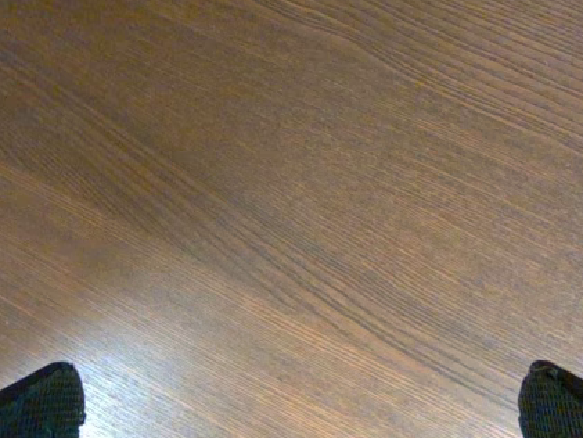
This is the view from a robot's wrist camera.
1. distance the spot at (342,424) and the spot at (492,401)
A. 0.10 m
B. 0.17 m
A
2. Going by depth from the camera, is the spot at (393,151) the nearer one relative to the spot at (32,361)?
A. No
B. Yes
B
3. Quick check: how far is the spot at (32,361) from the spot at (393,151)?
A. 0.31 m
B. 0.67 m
A
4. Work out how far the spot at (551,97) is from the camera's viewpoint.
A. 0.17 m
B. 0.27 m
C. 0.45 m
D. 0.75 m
B
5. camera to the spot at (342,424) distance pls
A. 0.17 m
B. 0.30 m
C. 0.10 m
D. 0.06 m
B
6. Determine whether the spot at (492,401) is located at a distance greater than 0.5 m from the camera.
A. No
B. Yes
A
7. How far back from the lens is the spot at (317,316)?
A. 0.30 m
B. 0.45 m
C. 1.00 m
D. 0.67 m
A
